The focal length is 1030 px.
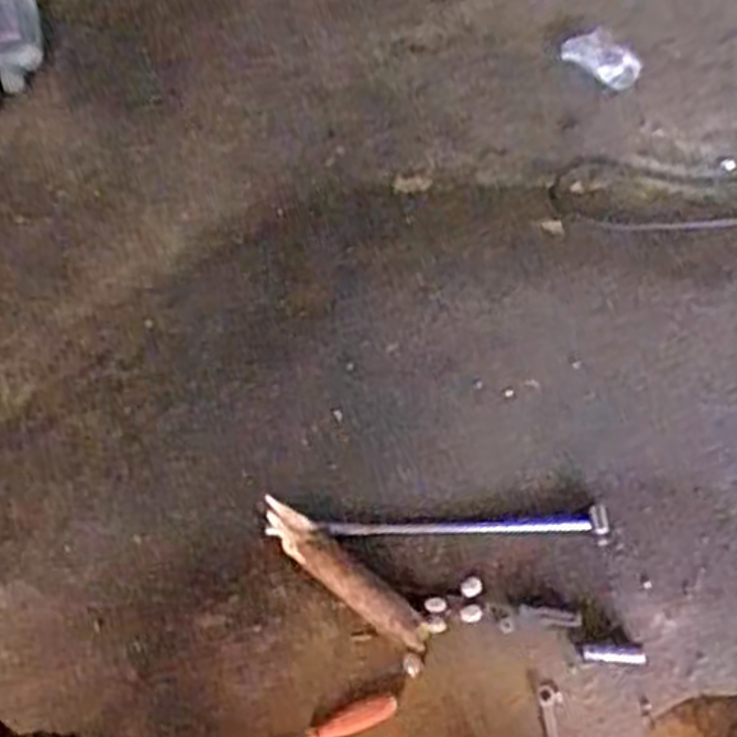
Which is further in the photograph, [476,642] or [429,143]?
[429,143]

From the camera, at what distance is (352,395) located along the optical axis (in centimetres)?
171.9

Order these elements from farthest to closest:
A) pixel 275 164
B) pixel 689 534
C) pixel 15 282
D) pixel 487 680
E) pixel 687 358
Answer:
pixel 275 164, pixel 15 282, pixel 687 358, pixel 689 534, pixel 487 680

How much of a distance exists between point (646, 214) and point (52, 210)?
3.739 ft

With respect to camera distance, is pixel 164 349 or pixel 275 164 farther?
pixel 275 164

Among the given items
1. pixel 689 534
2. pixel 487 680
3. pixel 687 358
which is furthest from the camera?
pixel 687 358

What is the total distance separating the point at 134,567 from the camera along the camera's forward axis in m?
1.530

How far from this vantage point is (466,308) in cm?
174.7

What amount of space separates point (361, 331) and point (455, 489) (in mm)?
313

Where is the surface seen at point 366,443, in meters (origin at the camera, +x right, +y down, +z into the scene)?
(-0.004, 0.123, 1.687)

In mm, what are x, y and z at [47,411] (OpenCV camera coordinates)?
(-535, 72, 1726)

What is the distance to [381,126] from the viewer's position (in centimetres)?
207.8

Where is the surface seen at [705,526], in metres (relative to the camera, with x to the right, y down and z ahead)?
(0.520, 0.244, 1.586)

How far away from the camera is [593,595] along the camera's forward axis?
149.3 centimetres

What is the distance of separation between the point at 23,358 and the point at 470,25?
3.719 ft

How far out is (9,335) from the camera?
175.6 centimetres

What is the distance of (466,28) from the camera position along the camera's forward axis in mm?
2148

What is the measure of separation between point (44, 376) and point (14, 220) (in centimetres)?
39.7

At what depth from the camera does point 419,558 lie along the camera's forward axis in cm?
149.4

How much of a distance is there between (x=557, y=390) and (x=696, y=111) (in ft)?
2.655

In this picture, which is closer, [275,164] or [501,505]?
[501,505]

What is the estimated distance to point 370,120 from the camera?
6.784 feet

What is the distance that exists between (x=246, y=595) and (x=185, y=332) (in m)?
0.559
